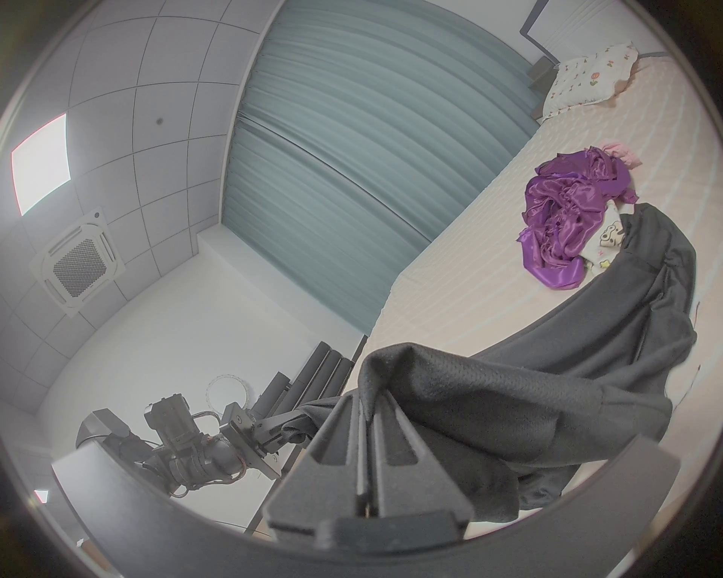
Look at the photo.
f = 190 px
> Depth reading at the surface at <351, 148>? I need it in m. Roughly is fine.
~1.4m.
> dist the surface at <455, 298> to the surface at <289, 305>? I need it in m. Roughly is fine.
~2.3m.
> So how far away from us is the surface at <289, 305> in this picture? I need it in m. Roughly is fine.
~2.5m.
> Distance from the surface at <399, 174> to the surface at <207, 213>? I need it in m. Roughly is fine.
~2.6m.
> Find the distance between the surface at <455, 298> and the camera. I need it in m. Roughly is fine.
~0.6m.
